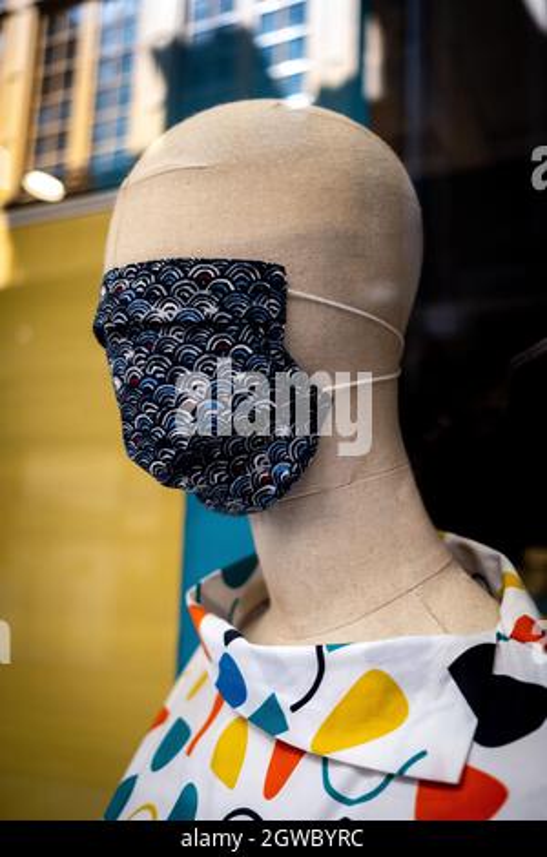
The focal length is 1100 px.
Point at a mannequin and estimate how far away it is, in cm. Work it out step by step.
Pixel: (334, 256)
Edges: (247, 103), (392, 635)
Size in pixels = √((392 − 247)² + (635 − 103)²) = 551 px
Real size ≈ 32.5 cm
Distance from the camera = focal length × real size / size in pixels = 1100 × 32.5 / 551 = 64.9 cm
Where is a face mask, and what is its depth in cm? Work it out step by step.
Pixel: (185, 363)
Edges: (152, 261), (268, 505)
Size in pixels = √((268 − 152)² + (505 − 261)²) = 270 px
Real size ≈ 15.4 cm
Distance from the camera = focal length × real size / size in pixels = 1100 × 15.4 / 270 = 62.7 cm
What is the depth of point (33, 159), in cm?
74.4
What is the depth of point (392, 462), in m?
0.67
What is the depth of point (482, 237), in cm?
85.8
